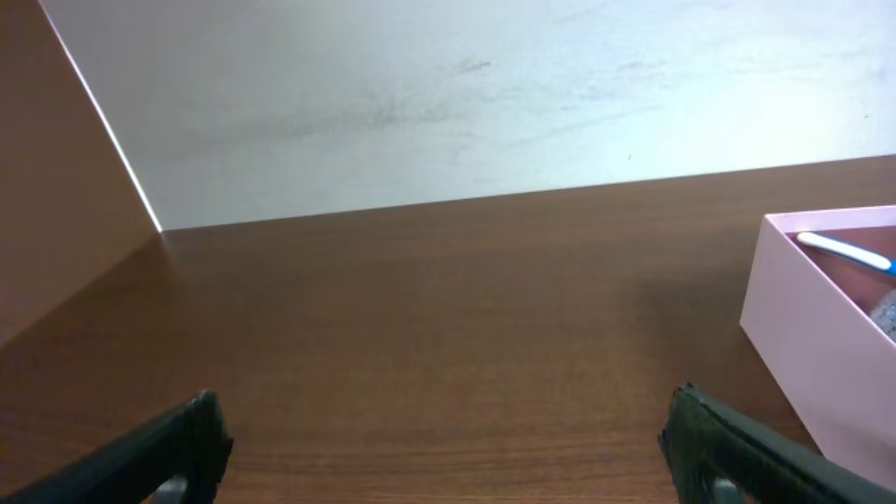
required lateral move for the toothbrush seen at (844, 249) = right
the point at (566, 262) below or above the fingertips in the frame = above
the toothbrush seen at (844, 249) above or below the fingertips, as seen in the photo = above
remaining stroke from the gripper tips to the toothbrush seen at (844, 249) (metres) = 0.19
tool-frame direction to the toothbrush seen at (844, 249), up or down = down
